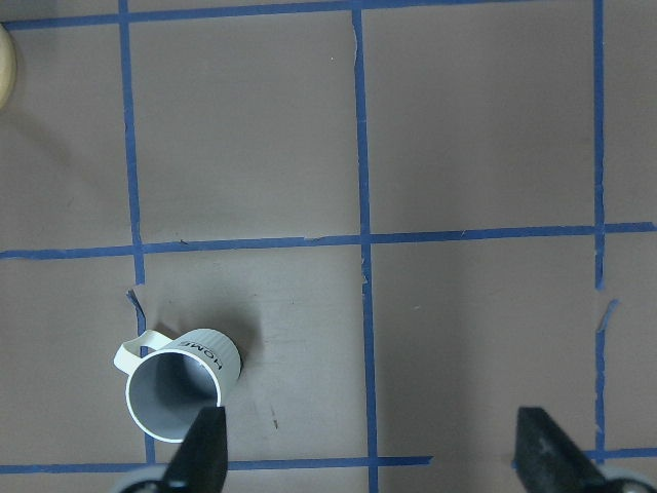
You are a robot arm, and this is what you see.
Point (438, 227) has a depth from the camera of 49.7 cm.
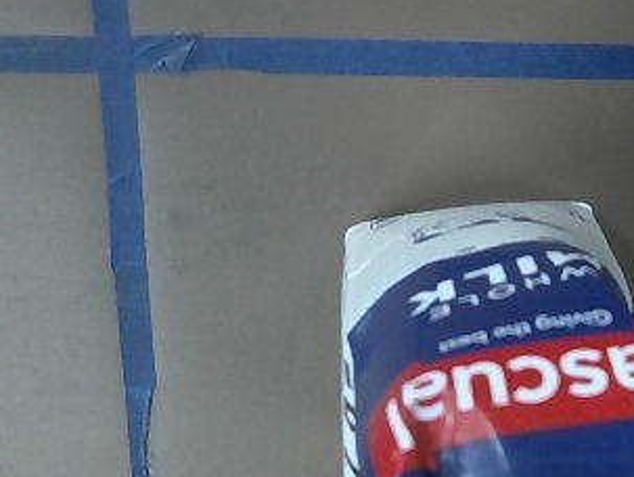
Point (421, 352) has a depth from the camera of 14.7 cm.
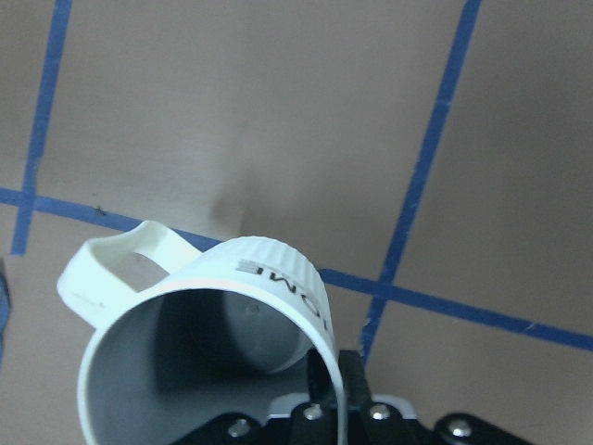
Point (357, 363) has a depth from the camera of 14.6 cm.
